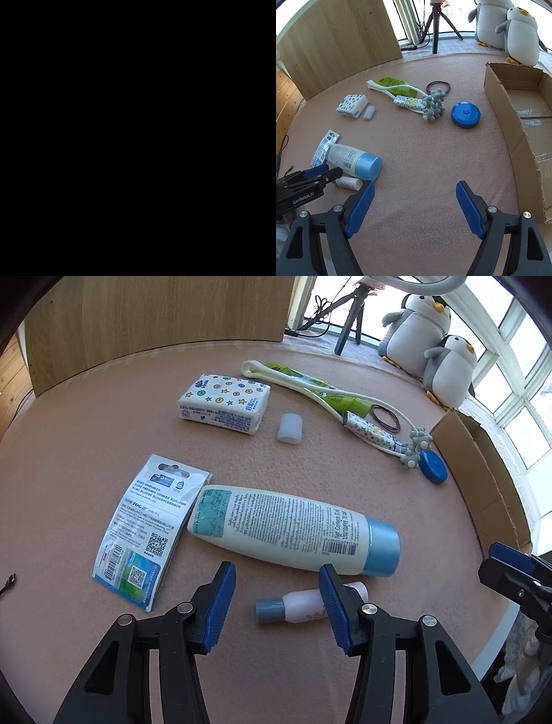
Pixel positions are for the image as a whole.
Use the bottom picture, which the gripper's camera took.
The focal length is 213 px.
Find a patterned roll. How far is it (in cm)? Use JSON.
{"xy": [369, 431], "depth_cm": 20.0}
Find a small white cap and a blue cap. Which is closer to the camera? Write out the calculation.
Small white cap: pixel (289, 429), depth ≈ 18.0 cm
Blue cap: pixel (433, 467), depth ≈ 20.7 cm
Compare the depths: 18.0 < 20.7
Closer: small white cap
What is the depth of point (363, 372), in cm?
30.2
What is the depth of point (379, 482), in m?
0.190
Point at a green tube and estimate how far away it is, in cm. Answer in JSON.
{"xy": [327, 397], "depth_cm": 21.1}
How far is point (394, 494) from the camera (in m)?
0.188
